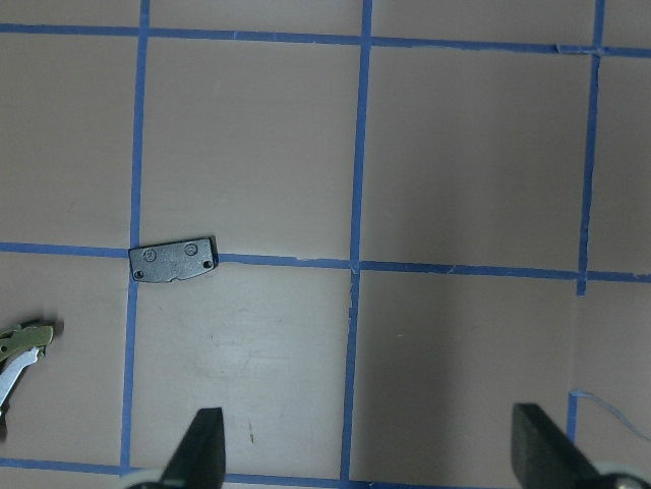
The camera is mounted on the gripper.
measured depth of the spot at pixel <396, 125> (cm): 50.5
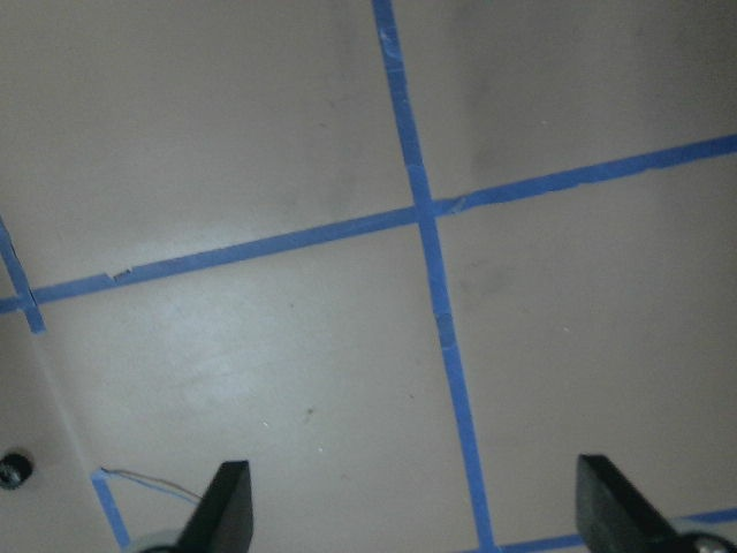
measured depth of the spot at pixel <228, 108> (cm): 29.1
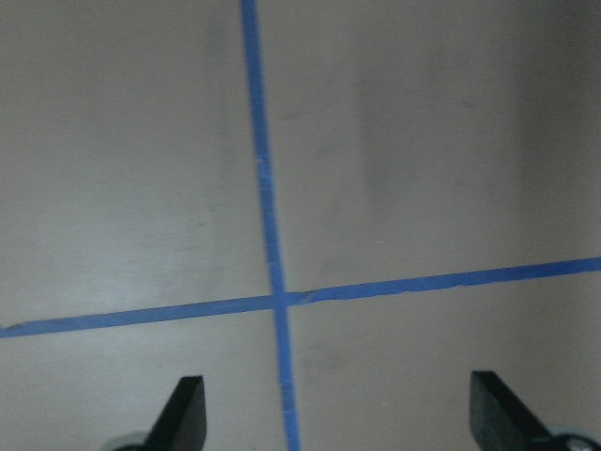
measured depth of the spot at pixel <52, 313> (cm): 29.7
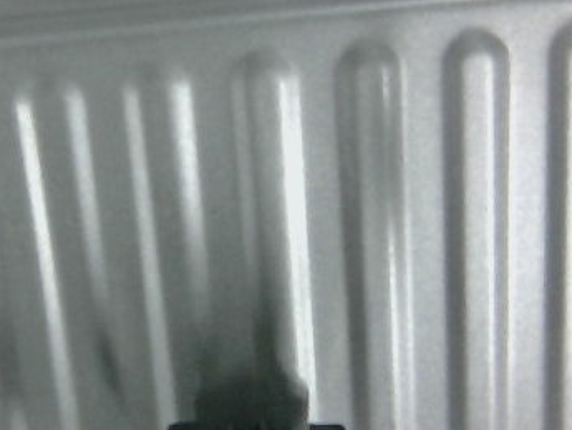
measured depth of the spot at pixel <367, 243> (cm): 15.8
